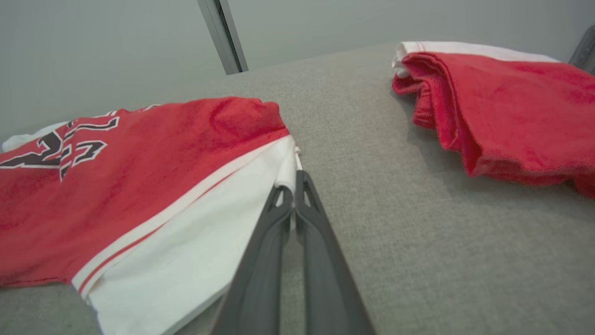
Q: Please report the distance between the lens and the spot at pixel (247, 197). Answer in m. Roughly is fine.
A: The spot at pixel (247, 197) sits about 0.14 metres away.
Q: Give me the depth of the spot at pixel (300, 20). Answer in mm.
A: Somewhere near 566 millimetres.
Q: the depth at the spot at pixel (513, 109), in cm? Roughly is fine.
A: Approximately 13 centimetres.
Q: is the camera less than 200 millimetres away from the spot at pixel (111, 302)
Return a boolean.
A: true
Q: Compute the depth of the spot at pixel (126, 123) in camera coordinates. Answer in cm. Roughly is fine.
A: Somewhere near 18 centimetres.
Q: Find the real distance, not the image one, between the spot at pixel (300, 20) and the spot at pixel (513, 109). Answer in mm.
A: Looks like 561 millimetres.
